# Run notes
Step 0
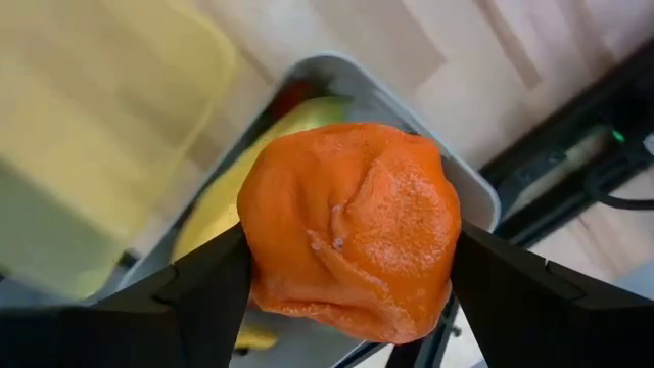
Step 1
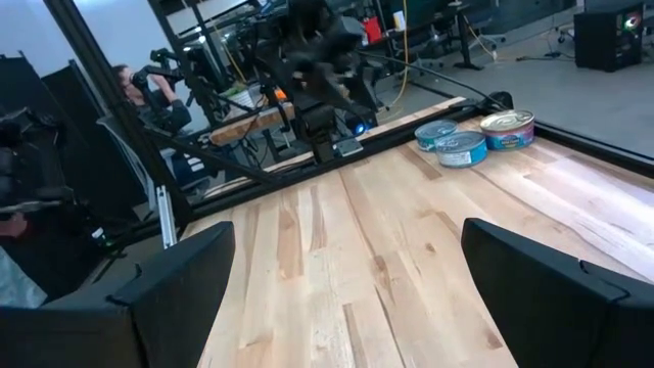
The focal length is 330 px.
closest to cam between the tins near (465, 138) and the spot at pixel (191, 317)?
The spot at pixel (191, 317).

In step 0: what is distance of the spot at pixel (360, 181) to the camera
Approximately 8.9 cm.

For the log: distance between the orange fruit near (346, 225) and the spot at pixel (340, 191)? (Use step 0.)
Approximately 0.9 cm.

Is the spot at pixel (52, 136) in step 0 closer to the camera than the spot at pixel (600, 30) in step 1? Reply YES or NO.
YES.

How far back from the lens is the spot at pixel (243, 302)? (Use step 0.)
Approximately 9.1 cm.

